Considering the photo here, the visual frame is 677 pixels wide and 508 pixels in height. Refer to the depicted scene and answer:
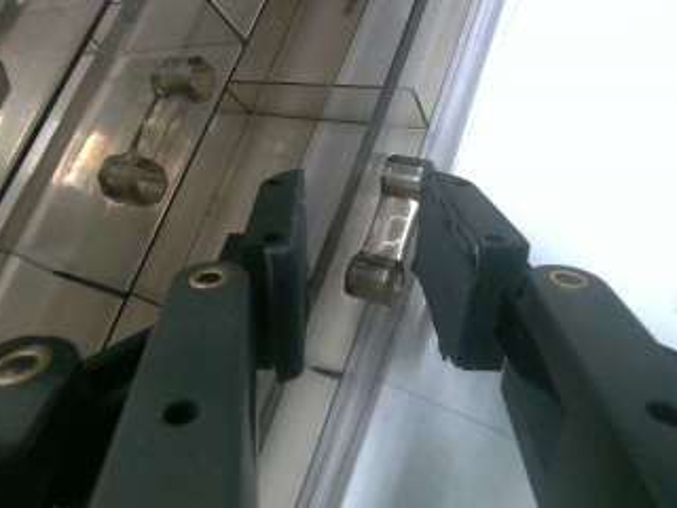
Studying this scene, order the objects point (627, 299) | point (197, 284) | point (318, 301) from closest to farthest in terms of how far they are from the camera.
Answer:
point (197, 284) < point (627, 299) < point (318, 301)

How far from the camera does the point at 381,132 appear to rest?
125 millimetres

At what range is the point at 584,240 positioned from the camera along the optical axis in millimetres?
102

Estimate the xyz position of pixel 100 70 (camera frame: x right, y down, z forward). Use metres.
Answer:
(-0.046, -0.035, 0.088)

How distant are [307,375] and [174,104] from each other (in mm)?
69

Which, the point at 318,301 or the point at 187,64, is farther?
the point at 318,301

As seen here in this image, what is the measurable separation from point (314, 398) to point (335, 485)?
0.02 metres

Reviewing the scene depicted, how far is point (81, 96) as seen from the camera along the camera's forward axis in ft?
0.28

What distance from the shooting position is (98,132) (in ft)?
0.29

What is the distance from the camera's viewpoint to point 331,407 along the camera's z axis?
11.2 cm

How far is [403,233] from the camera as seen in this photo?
105 millimetres

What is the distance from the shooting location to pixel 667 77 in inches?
4.16

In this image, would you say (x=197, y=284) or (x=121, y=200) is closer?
(x=197, y=284)

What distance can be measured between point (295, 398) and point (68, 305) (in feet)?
0.18

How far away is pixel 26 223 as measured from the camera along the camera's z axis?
83mm

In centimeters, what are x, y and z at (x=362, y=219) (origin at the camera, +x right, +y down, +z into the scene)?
(0.6, -0.9, 11.8)

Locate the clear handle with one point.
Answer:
[388, 225]

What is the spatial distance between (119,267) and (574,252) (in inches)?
3.95
